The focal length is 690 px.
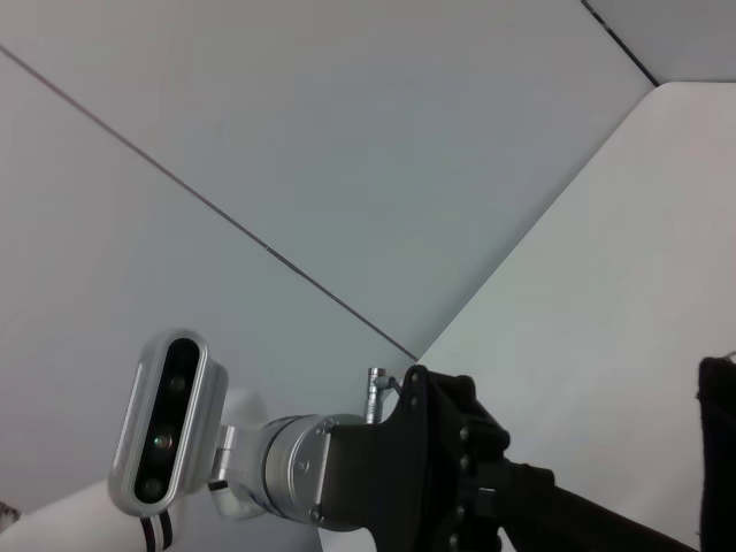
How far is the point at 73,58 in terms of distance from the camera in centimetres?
64.9

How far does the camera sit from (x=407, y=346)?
2.652 feet

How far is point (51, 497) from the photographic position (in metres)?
0.757

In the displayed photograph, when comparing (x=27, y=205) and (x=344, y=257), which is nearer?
(x=27, y=205)

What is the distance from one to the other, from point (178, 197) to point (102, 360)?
0.190 metres

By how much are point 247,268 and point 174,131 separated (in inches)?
6.16

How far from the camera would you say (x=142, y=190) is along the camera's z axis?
0.693m

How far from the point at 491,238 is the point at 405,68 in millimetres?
212

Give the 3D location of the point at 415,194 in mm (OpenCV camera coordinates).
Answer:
(44, -90, 758)

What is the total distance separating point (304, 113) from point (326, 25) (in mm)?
86

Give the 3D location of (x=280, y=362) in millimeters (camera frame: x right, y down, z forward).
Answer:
(-107, 95, 776)

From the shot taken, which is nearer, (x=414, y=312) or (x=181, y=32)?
(x=181, y=32)

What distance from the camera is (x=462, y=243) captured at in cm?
78.6

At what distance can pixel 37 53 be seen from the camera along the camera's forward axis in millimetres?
641

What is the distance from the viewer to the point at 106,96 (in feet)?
2.177

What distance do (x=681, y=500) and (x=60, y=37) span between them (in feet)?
2.062

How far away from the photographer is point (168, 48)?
2.176ft

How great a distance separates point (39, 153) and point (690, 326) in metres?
0.586

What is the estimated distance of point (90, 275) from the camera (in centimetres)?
70.5

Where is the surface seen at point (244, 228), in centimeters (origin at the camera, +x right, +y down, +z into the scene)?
(-13.7, -5.2, 72.8)

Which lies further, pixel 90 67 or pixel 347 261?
pixel 347 261
